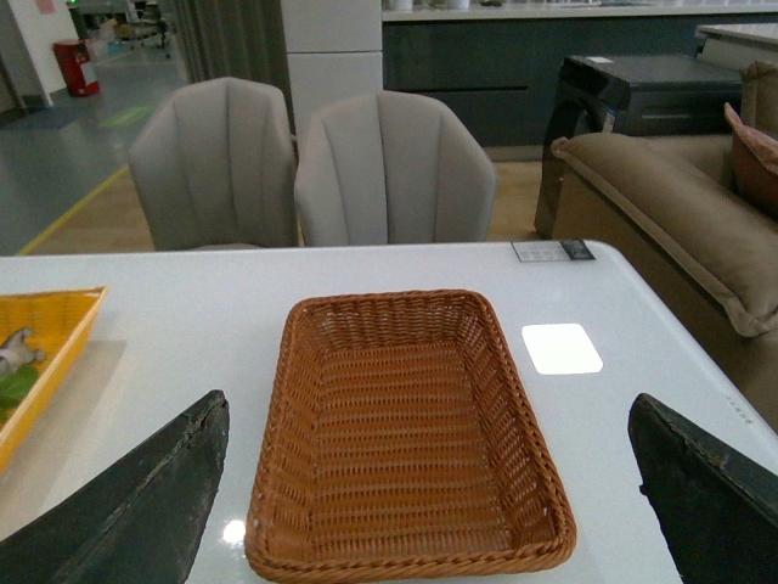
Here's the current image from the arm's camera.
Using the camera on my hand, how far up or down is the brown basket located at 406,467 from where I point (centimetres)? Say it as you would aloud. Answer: Thirty centimetres down.
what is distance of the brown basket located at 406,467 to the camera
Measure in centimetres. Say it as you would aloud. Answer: Forty-six centimetres.
